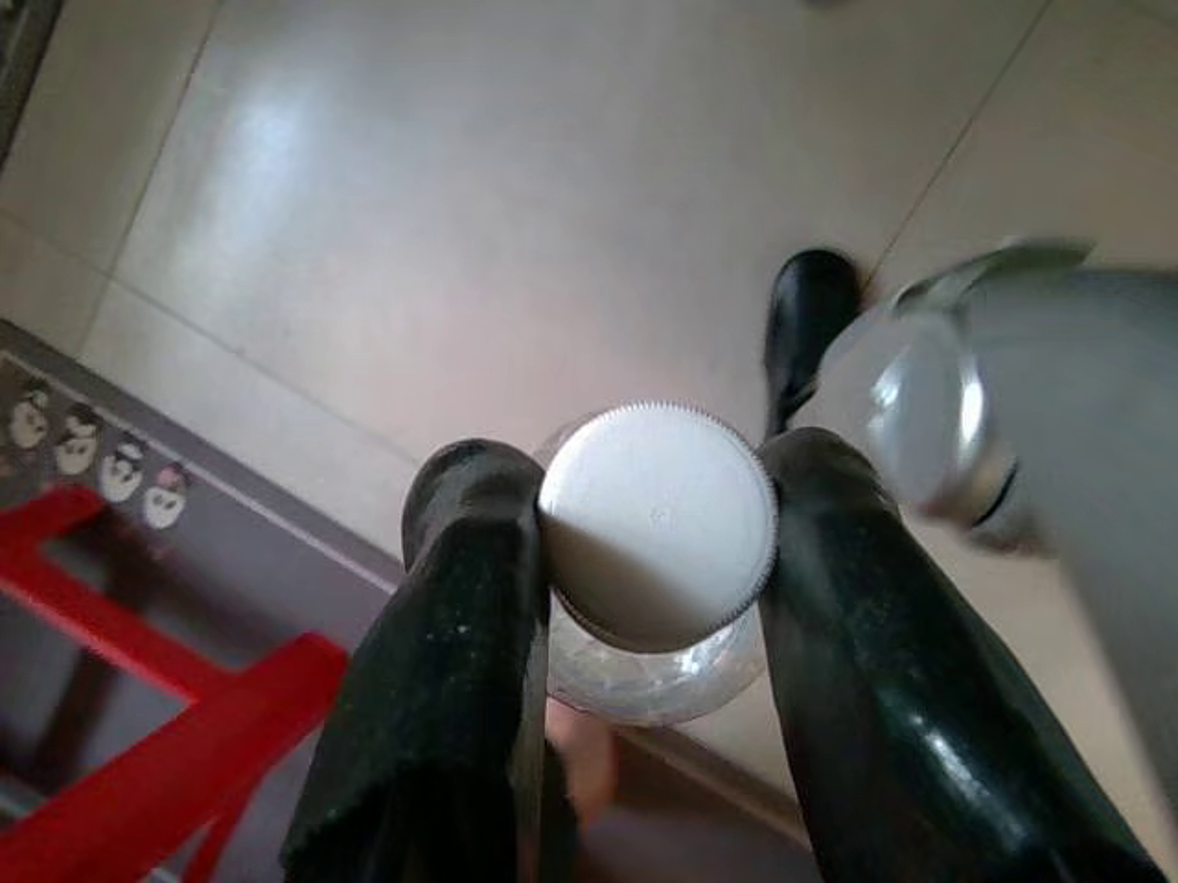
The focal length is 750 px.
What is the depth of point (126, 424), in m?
0.712
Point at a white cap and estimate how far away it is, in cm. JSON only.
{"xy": [656, 497], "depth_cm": 8.3}
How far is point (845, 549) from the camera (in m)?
0.071
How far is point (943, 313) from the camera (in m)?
0.253
